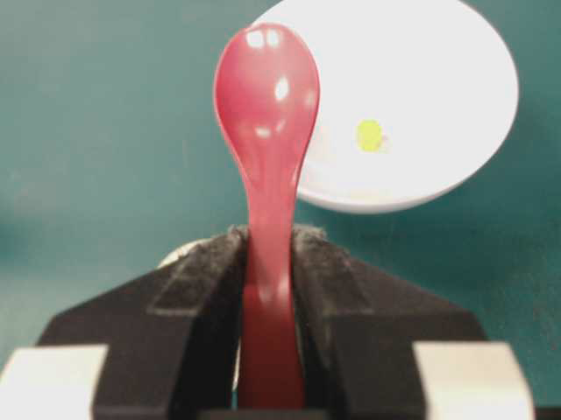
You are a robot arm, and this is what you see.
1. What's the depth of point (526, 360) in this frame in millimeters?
~292 millimetres
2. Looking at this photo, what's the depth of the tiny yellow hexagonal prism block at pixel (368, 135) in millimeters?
~336 millimetres
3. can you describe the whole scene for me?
a dark gripper with pale pads is at the bottom, holding a shiny pinkish-red spoon that points up the picture. behind it is a white round dish with a small yellow piece on it, all over a teal surface. part of another pale, rounded object shows behind the gripper.
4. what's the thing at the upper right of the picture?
a white plate or shallow dish
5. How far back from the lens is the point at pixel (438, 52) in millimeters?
~337 millimetres
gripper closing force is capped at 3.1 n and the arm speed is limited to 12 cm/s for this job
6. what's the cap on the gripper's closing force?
3.1 n
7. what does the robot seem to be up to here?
probably scooping up a small item with a utensil
